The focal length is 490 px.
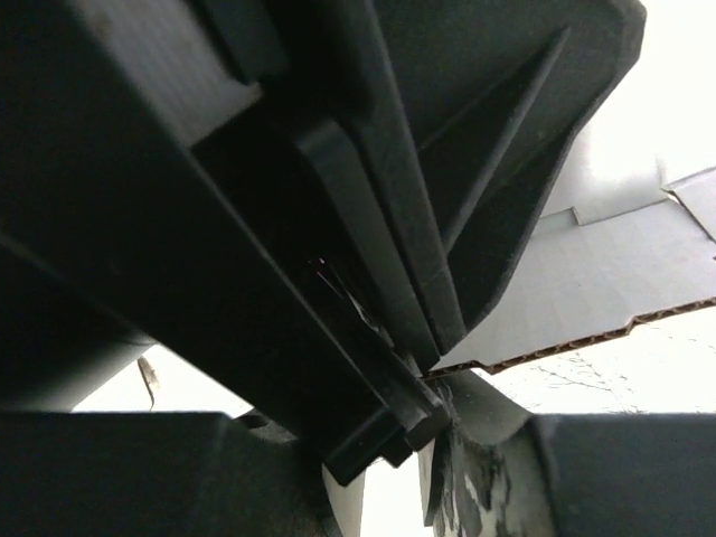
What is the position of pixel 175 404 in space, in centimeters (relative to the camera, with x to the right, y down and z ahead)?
(-7.0, 5.2, 19.1)

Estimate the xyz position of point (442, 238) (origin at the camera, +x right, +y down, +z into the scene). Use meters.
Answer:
(0.011, -0.004, 0.060)

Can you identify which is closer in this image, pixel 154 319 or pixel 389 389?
pixel 154 319

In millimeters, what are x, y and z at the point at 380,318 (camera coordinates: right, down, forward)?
(3, 6, 61)

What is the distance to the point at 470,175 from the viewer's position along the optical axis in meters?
0.065

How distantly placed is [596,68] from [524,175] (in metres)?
0.024

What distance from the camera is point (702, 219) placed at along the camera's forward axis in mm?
115

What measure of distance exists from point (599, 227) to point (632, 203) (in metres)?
0.011

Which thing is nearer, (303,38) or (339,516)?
(303,38)

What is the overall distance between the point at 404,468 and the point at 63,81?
17.9 centimetres

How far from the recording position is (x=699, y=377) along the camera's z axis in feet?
0.460

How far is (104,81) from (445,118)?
2.01 inches

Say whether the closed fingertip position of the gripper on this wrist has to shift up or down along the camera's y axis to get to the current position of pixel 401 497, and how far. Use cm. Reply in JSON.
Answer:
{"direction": "down", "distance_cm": 6.8}

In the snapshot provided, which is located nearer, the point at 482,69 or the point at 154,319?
the point at 154,319

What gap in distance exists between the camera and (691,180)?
0.409 ft

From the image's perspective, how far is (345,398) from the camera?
0.176 feet

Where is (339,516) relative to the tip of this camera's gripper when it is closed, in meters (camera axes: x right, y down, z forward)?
(-0.014, 0.019, -0.072)

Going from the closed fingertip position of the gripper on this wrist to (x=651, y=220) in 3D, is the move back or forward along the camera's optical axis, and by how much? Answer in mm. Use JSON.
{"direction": "back", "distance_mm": 26}

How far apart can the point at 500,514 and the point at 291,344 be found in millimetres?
27

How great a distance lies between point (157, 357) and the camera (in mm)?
184

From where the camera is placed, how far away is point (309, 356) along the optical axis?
46 mm

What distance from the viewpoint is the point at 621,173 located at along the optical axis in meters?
0.125

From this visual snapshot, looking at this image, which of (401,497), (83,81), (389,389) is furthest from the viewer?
(401,497)

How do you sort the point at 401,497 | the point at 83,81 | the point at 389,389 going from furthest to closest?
the point at 401,497, the point at 389,389, the point at 83,81

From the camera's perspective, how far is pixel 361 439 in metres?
0.057

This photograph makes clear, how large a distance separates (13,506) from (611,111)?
0.446 feet

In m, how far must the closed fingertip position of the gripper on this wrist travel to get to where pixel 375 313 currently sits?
0.089
